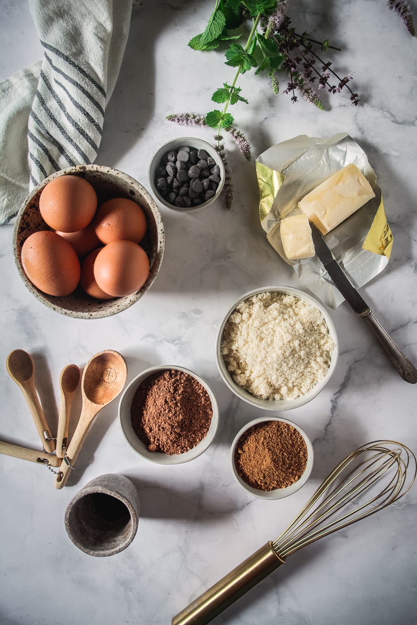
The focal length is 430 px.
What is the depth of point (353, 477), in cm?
43.6
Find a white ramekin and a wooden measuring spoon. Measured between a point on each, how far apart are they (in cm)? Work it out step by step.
White ramekin: pixel (277, 402), depth ≈ 39.1 cm
Wooden measuring spoon: pixel (94, 400), depth ≈ 41.8 cm
Difference across the image ≈ 17.4 cm
Depth difference = 41.8 - 39.1 = 2.7 cm
Straight-line distance = √(difference across the image² + depth difference²) = √(17.4² + 2.7²) = 17.6 cm
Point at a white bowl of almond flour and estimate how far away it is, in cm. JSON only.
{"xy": [276, 347], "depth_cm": 37.7}
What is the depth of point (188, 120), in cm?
41.7
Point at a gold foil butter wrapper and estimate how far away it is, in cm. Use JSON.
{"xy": [346, 237], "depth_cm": 41.6}
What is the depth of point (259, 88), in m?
0.42
